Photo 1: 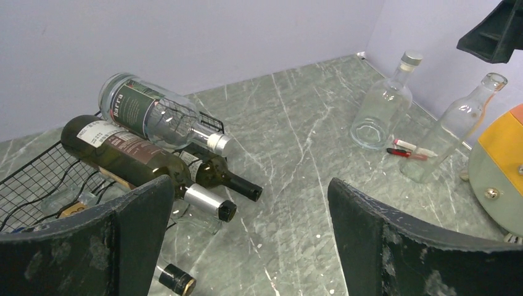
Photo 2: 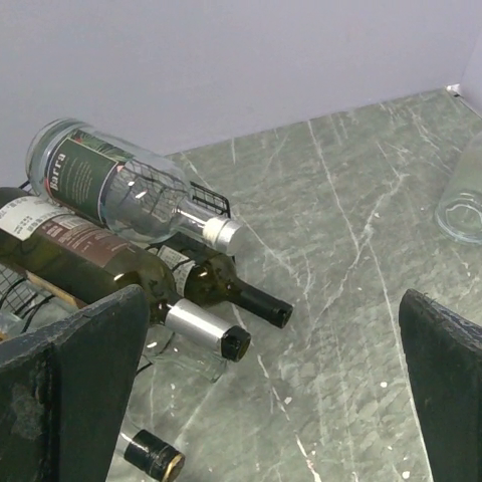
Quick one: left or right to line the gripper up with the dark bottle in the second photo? Left.
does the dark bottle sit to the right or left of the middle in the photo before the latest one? Left.
